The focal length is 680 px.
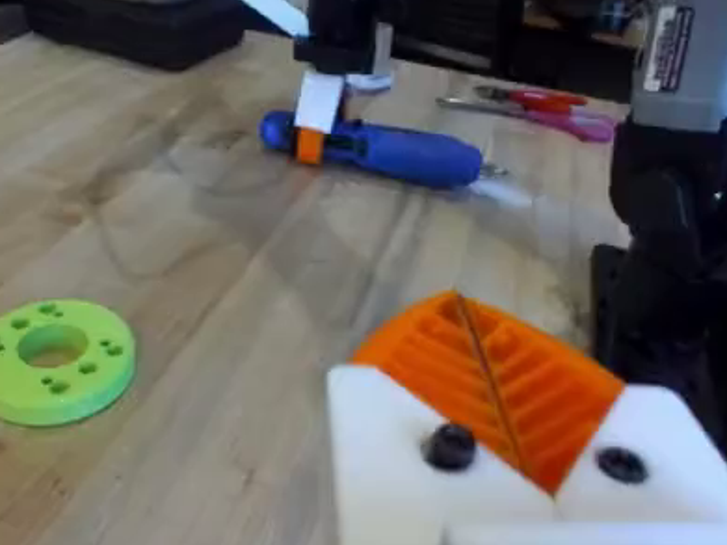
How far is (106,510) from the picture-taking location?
31.2 cm

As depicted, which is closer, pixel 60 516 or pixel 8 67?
pixel 60 516

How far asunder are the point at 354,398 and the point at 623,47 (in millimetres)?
2065

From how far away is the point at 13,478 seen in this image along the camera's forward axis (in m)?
0.317

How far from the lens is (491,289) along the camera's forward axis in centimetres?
51.5

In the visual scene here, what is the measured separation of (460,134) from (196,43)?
33.7cm

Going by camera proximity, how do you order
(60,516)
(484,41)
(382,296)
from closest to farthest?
(60,516) → (382,296) → (484,41)

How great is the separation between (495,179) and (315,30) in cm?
22.5

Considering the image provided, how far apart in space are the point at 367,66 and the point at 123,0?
1.312 feet

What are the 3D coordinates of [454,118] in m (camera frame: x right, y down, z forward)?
(0.103, -0.176, 0.791)

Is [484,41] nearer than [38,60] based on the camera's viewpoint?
No

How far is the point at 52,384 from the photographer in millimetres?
347

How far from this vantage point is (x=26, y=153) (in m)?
0.589

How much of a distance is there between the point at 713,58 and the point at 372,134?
0.992ft

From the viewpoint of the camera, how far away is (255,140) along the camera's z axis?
0.675 metres

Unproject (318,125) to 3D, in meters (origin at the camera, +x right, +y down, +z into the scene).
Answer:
(-0.040, -0.131, 0.604)

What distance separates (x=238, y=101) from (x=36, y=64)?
24.9cm

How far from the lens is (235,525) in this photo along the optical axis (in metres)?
0.317

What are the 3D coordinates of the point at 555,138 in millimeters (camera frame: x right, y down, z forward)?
(211, -149, 780)

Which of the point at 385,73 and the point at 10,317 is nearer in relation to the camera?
the point at 10,317

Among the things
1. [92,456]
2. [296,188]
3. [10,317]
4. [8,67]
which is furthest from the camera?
[8,67]

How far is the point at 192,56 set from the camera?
31.84 inches

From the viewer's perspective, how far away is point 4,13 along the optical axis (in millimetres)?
2370
